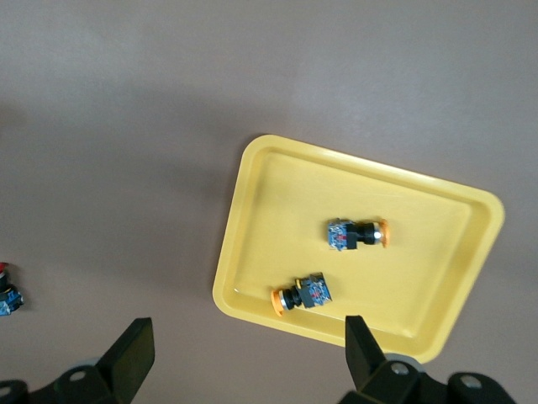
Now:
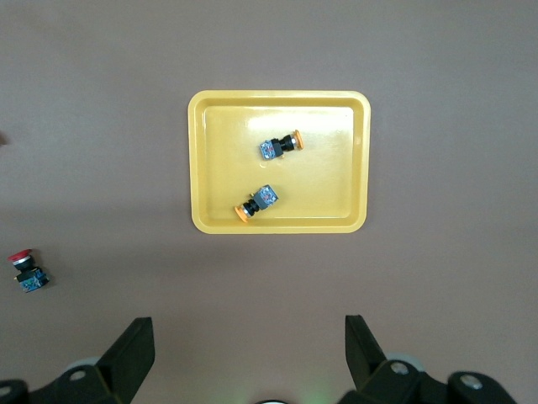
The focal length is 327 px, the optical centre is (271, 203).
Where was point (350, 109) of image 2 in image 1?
[469, 209]
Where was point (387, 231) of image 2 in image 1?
[458, 368]
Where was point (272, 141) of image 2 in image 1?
[347, 228]
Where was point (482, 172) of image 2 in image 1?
out of view
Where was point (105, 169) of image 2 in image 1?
[115, 195]
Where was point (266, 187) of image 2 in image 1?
[320, 280]
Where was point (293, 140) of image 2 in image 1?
[377, 235]
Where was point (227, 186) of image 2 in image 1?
[268, 259]
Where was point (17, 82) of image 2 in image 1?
[19, 50]
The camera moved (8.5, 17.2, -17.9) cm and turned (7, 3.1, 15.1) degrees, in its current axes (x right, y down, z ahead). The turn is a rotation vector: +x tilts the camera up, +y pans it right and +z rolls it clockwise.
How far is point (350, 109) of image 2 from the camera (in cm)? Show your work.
In image 1: (469, 209)
Lens distortion: small
Corrected for the turn = (469, 209) rotated by (-7, -3.1, -15.1) degrees = (446, 200)
Disparity in x = 446 − 350 = 96 px
Pixels from centre = 446 − 271 = 175 px
Depth = (focal length × move right − pixels from centre × move ahead) / disparity = (327 × 8.5 − 175 × (-17.9)) / 96 = (2779.5 − (-3132.5)) / 96 = 5912 / 96 = 61.6 cm
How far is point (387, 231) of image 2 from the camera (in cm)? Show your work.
In image 1: (458, 368)
Lens distortion: small
Corrected for the turn = (458, 368) rotated by (-7, -3.1, -15.1) degrees = (488, 359)
Disparity in y = 359 − 231 = 128 px
Pixels from centre = 359 − 203 = 156 px
Depth = (focal length × move down − pixels from centre × move ahead) / disparity = (327 × 17.2 − 156 × (-17.9)) / 128 = (5624.4 − (-2792.4)) / 128 = 8416.8 / 128 = 65.8 cm
